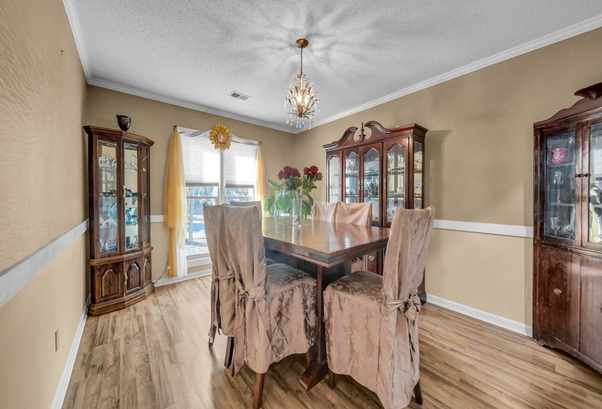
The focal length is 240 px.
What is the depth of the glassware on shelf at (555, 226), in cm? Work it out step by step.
Opposite edges: (554, 216), (556, 236)
Actual size ~ 15.7 cm
Size in the image = sqrt((556 - 554)**2 + (236 - 216)**2) = 20 px
Distance = focal length * actual size / size in the image = 240 * 15.7 / 20 = 188.4 cm
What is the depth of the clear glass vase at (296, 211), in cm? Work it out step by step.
Opposite edges: (297, 196), (297, 225)
Actual size ~ 27.6 cm
Size in the image = 225 - 196 = 29 px
Distance = focal length * actual size / size in the image = 240 * 27.6 / 29 = 228.4 cm
